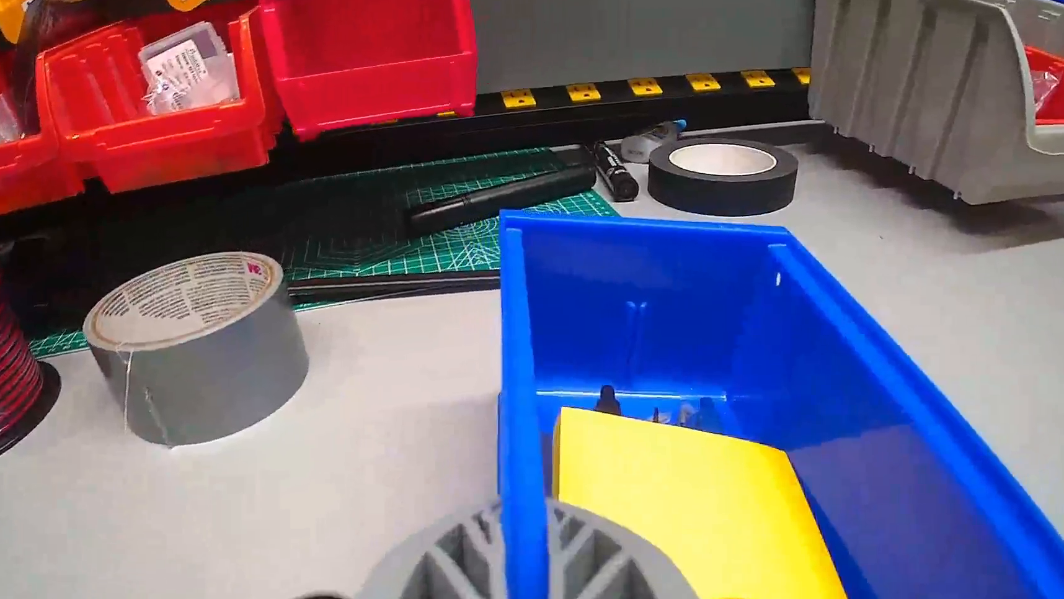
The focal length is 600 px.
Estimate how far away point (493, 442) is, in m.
0.239
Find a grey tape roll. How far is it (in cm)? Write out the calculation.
Pixel: (199, 350)
Opposite edges: (106, 380), (295, 317)
Span in pixels = √((295 - 106)² + (380 - 317)²) = 199 px
Real span ≈ 8.1 cm
Depth = focal length · real span / span in pixels = 600 · 8.1 / 199 = 24.4 cm
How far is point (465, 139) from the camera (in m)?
0.556
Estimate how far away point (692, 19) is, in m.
0.445
